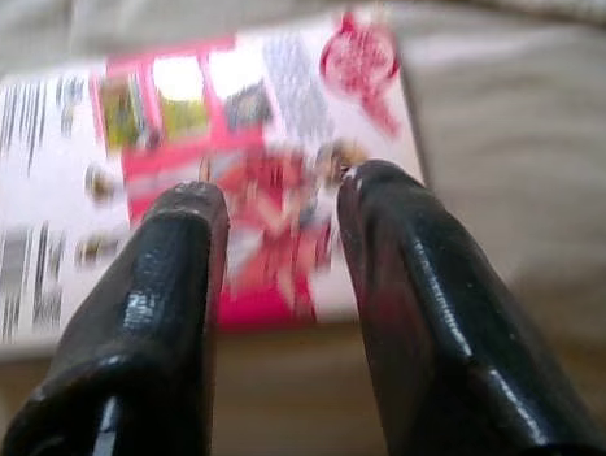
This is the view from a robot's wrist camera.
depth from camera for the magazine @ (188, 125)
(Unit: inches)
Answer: 9.6 inches
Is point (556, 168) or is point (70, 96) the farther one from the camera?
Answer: point (70, 96)
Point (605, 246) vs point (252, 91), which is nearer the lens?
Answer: point (605, 246)
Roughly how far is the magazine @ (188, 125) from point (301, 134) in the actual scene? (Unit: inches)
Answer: 2.2 inches
